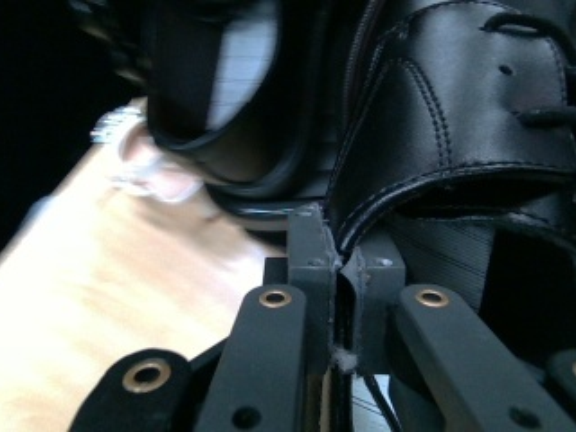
the depth at the black shoe at pixel column 477, row 152, in centimetres? Just the number. -> 8.1
So which is further, point column 233, row 314 or point column 366, row 218? -> point column 233, row 314
I want to know how far point column 186, row 267 is from the camera. I need it in centimetres. Just the number. -> 38.4
Say the depth of point column 409, row 321. I need it in centimetres. Just the number. -> 6.6
Depth of point column 71, row 335 from the viewer, in centimetres? Just the number. -> 38.4
